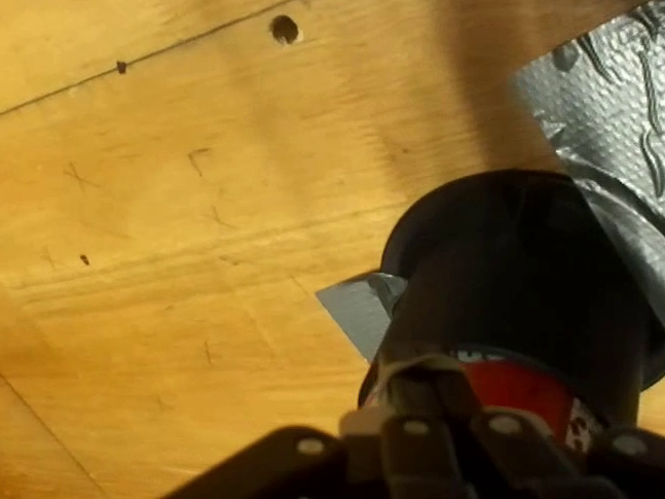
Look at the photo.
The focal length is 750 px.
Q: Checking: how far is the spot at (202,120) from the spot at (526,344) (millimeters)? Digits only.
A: 143
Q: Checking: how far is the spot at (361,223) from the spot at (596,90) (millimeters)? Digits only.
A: 96
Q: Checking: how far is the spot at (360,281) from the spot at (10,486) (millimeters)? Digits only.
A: 449
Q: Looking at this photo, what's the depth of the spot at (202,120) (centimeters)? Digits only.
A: 27.7
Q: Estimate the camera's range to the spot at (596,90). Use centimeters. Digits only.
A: 22.0
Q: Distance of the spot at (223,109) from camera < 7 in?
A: Nope.
